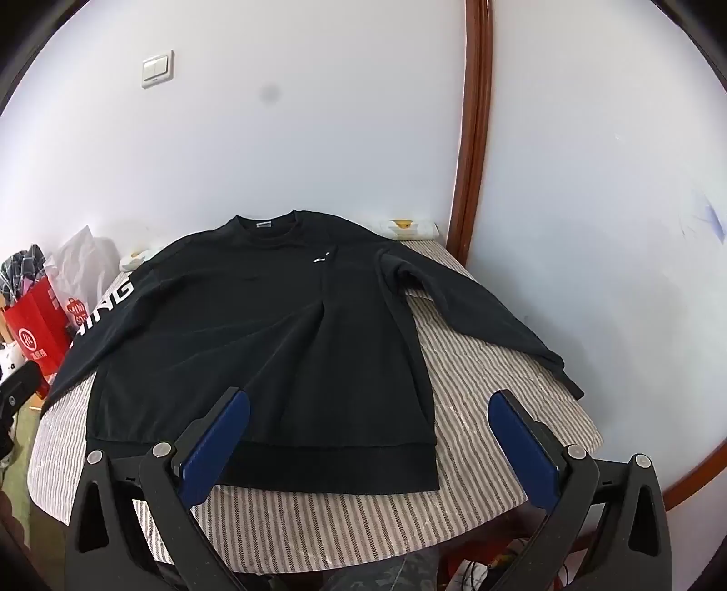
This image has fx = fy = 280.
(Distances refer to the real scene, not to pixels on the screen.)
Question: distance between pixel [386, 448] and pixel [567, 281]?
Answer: 0.506 m

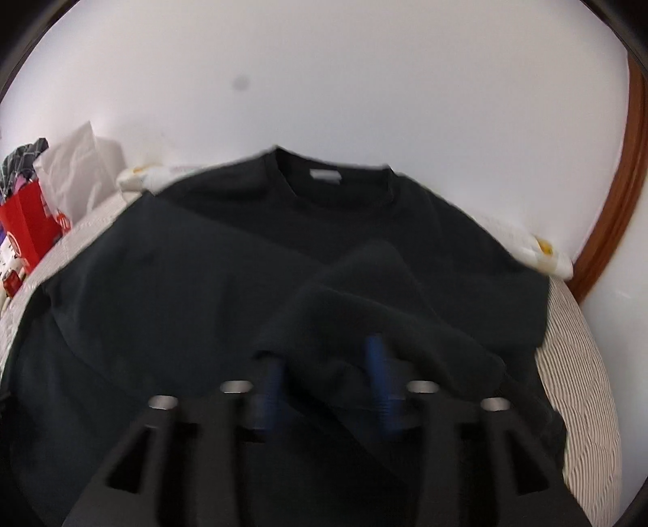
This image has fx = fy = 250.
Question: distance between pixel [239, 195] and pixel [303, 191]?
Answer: 0.075 m

